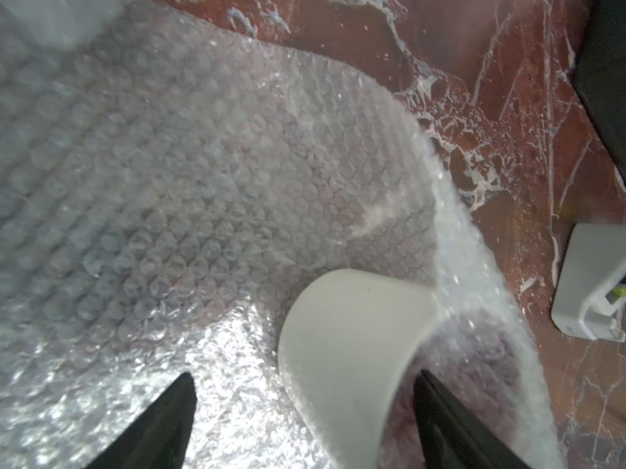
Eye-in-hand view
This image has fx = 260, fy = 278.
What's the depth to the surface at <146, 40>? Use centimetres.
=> 11.8 cm
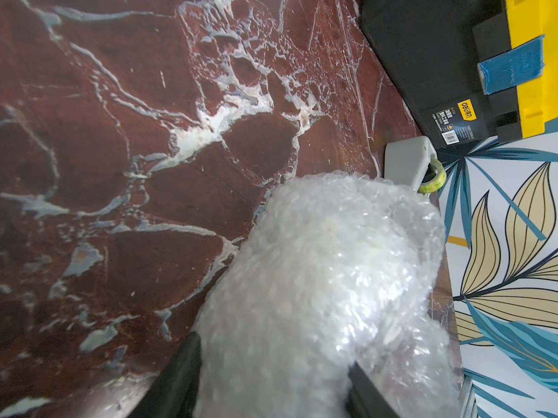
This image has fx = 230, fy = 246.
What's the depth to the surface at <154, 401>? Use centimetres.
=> 5.9 cm
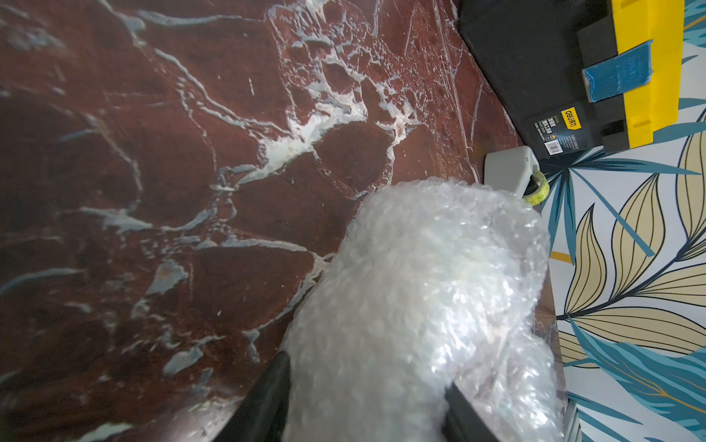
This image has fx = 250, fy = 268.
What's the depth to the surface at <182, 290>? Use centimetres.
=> 10.1 cm
